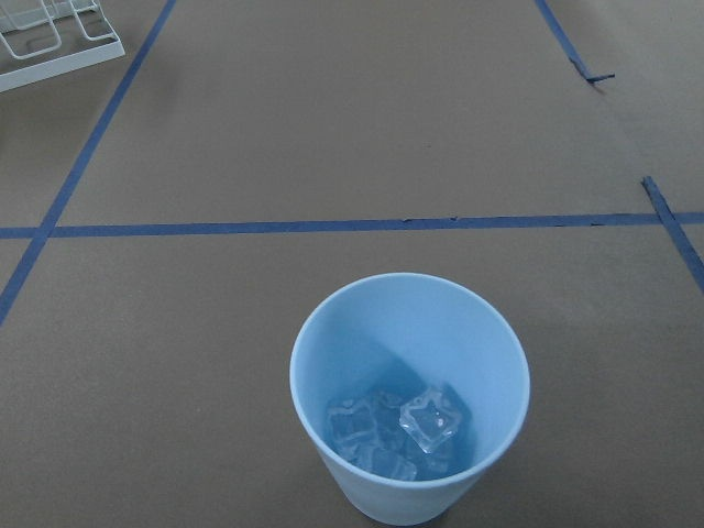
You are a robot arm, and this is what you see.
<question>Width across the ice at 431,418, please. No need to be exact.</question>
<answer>Maybe 22 millimeters.</answer>
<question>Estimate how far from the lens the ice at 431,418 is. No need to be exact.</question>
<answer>Looks like 214 millimeters.</answer>
